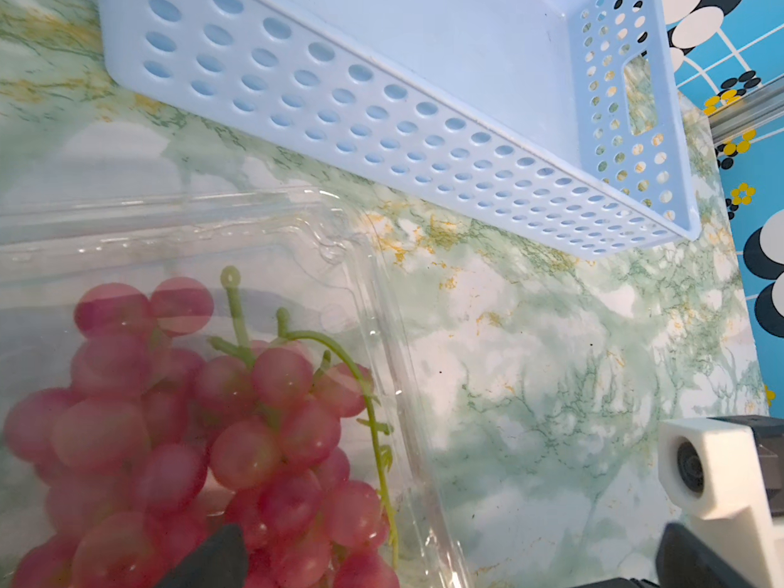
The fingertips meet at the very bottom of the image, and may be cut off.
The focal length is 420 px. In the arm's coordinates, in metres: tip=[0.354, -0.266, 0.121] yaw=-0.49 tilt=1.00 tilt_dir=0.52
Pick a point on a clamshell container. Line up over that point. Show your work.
Clamshell container: at (420, 478)
Going straight down, the gripper lands at: (279, 506)
Offset right in the image ≈ 0.070 m
Offset up in the image ≈ 0.009 m
Image right, in the arm's axes = (cos(yaw), sin(yaw)) = (cos(-0.49), sin(-0.49)) = (0.882, -0.471)
Image up, in the arm's axes = (-sin(yaw), cos(yaw)) = (0.471, 0.882)
Move = offset right · image right + offset up · image up = 0.070 · (0.882, -0.471) + 0.009 · (0.471, 0.882) = (0.066, -0.025) m
Target = tip + move = (0.354, -0.266) + (0.066, -0.025) = (0.420, -0.291) m
Distance to move = √(0.066² + (-0.025)²) = 0.071 m
Lined up to begin with (within 0.02 m)? 0.071 ≥ 0.02, so no
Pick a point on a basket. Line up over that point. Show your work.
Basket: at (375, 117)
Going straight down, the gripper lands at: (279, 506)
Offset right in the image ≈ 0.002 m
Offset up in the image ≈ 0.143 m
Image right, in the arm's axes = (cos(yaw), sin(yaw)) = (cos(-0.49), sin(-0.49)) = (0.882, -0.471)
Image up, in the arm's axes = (-sin(yaw), cos(yaw)) = (0.471, 0.882)
Move = offset right · image right + offset up · image up = 0.002 · (0.882, -0.471) + 0.143 · (0.471, 0.882) = (0.069, 0.125) m
Target = tip + move = (0.354, -0.266) + (0.069, 0.125) = (0.423, -0.141) m
Distance to move = √(0.069² + 0.125²) = 0.143 m
Lined up to begin with (within 0.02 m)? 0.143 ≥ 0.02, so no
